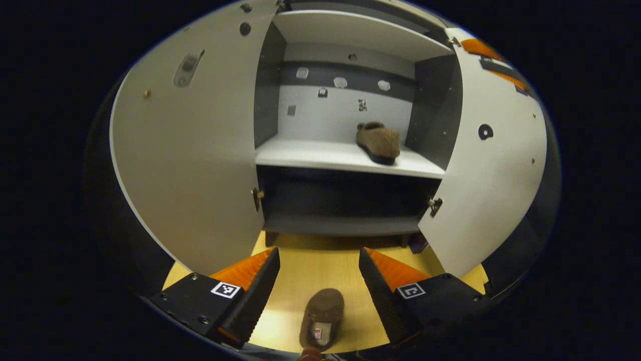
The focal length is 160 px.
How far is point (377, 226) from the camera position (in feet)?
1.283

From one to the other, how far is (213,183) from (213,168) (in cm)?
2.2

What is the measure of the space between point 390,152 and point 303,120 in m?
0.330

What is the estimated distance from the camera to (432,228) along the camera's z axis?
0.334 m

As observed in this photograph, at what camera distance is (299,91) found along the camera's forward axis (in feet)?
1.420

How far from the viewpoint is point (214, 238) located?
0.182 meters

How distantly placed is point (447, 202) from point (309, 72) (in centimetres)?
57.2

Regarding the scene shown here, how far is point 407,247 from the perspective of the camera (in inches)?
16.80

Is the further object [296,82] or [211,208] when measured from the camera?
[296,82]

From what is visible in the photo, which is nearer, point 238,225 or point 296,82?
point 238,225

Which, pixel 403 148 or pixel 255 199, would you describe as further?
pixel 403 148

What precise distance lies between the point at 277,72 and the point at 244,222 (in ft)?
1.520

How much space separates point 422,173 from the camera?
312mm

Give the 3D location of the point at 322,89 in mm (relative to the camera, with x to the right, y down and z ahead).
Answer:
(6, -333, 429)

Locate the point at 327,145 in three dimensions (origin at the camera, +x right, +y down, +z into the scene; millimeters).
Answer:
(19, -118, 438)

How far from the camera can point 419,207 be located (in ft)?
1.362

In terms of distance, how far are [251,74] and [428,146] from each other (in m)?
0.494

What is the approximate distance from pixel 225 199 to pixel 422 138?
0.547 m

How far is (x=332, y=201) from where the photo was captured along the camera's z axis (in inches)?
18.62

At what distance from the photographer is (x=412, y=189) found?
18.17 inches

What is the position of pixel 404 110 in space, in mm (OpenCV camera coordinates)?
(299, -288, 457)

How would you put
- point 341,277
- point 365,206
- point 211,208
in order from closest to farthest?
point 211,208, point 341,277, point 365,206

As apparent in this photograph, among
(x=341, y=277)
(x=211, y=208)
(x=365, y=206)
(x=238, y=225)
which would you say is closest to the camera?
(x=211, y=208)
